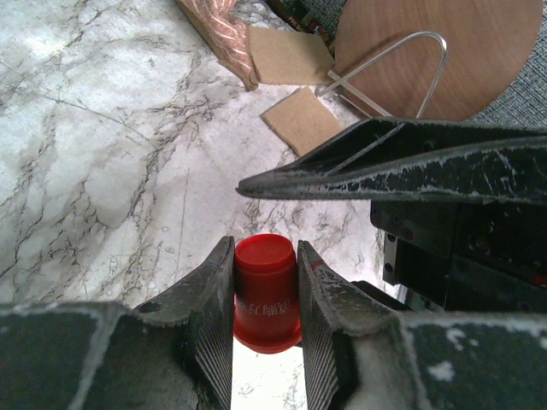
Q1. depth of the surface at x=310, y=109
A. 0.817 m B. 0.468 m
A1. B

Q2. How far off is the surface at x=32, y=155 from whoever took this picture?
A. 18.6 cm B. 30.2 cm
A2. B

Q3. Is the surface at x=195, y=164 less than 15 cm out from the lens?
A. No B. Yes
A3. A

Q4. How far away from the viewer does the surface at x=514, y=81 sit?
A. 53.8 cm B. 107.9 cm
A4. A

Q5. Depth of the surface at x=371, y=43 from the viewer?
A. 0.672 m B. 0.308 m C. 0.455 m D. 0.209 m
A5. C

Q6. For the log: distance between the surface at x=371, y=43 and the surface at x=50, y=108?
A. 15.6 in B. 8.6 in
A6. A

